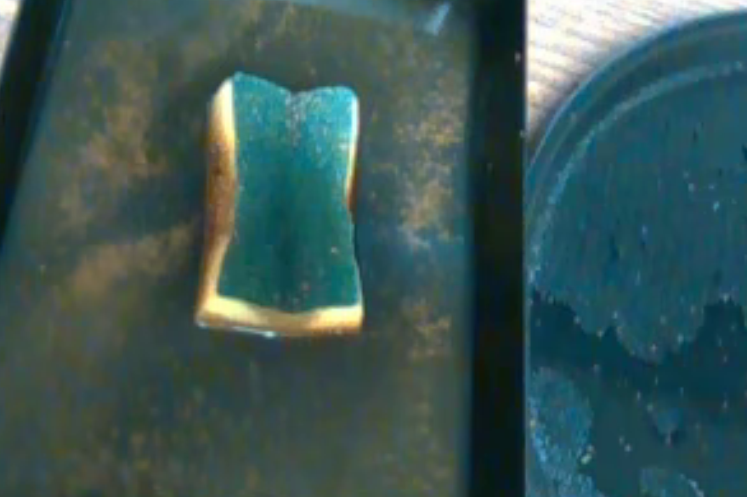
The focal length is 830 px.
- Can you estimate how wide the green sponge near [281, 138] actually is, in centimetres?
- 5.1 cm
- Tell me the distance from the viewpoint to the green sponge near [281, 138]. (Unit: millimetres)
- 293 mm
